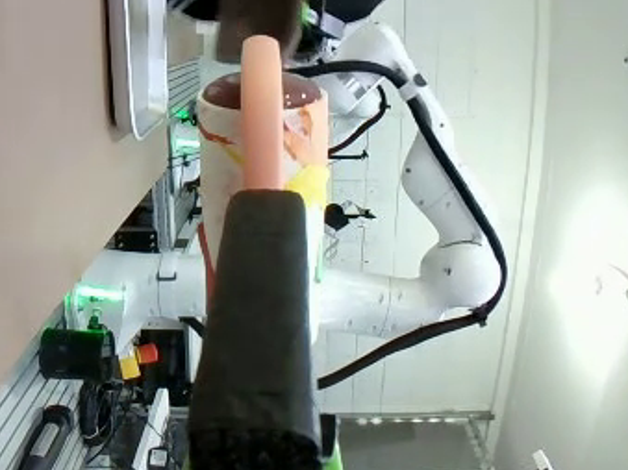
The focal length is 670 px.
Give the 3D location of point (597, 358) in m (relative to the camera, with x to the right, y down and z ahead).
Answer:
(1.400, 0.585, 3.068)

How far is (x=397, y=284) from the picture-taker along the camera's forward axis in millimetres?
1131

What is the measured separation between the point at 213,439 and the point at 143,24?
38.03 inches

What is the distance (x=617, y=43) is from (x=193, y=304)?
2633 mm

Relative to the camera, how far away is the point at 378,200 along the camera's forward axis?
152.60 inches

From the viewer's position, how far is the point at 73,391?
106.3 cm

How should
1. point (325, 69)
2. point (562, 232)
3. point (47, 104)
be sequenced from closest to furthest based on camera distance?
point (47, 104) < point (325, 69) < point (562, 232)

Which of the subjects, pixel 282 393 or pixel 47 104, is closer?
pixel 282 393

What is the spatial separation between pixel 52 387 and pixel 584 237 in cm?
296.2

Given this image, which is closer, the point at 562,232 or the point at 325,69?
the point at 325,69

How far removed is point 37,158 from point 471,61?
3.611m

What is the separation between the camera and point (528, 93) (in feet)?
12.661

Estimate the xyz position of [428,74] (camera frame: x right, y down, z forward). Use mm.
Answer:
(689, -932, 3851)

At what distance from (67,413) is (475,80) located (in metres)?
3.404

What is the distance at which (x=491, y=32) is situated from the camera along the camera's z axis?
3.778 metres

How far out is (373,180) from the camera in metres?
3.842

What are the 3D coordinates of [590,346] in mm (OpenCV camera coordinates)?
(1395, 545, 3160)

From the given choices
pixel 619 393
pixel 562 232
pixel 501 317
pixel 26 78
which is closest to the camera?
pixel 26 78

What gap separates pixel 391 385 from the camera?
14.577ft

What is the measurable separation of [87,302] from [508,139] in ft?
10.955

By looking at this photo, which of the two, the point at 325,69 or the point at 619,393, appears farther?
the point at 619,393

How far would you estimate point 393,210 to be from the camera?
3894 millimetres

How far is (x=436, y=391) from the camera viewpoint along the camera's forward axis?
14.592 feet
